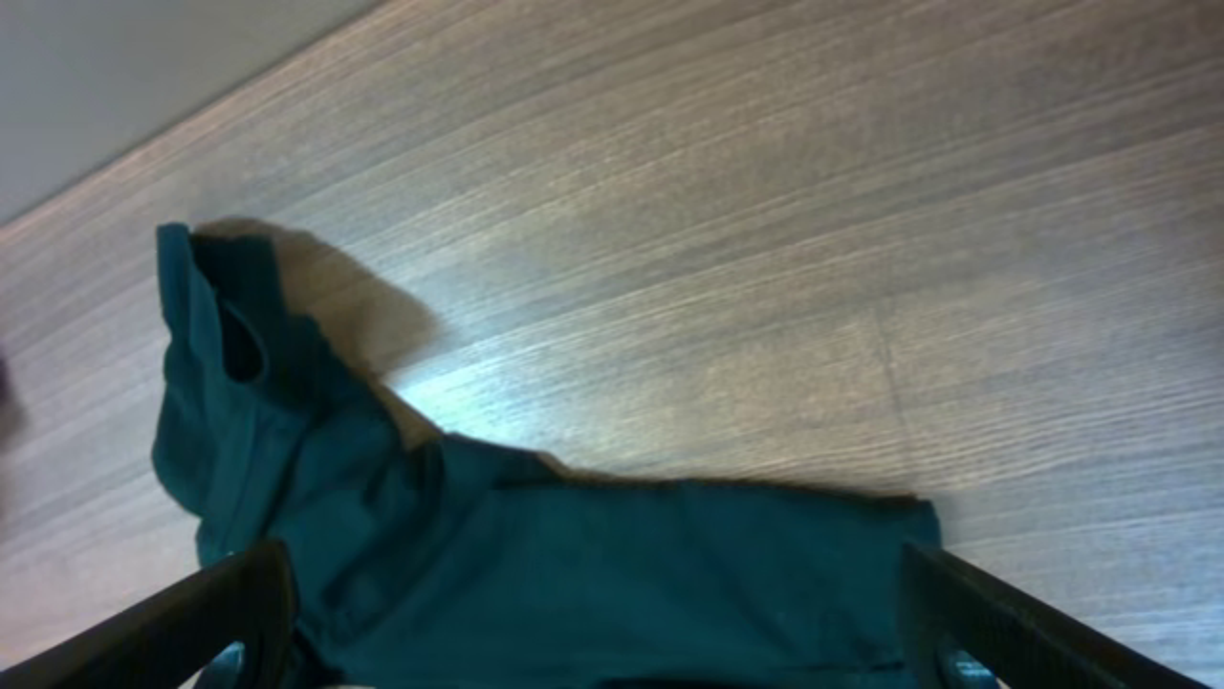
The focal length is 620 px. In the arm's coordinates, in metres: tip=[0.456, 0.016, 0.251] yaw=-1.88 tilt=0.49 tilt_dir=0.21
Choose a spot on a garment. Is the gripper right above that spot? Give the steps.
Garment: pixel (494, 575)
Spot straight below the gripper: (729, 403)
Offset right in the image ≈ -0.140 m
Offset up in the image ≈ -0.109 m
Image right, in the arm's axes = (cos(yaw), sin(yaw)) = (cos(-1.88), sin(-1.88)) = (-0.304, -0.953)
Image up, in the arm's axes = (-sin(yaw), cos(yaw)) = (0.953, -0.304)
Move = offset right * image right + offset up * image up = -0.140 * (-0.304, -0.953) + (-0.109) * (0.953, -0.304) = (-0.061, 0.167) m
Target = tip + move = (0.456, 0.016) + (-0.061, 0.167) = (0.395, 0.183) m
Length of the move = sqrt((-0.061)^2 + 0.167^2) = 0.178 m
Lined up (within 0.02 m)? 0.178 >= 0.02, so no
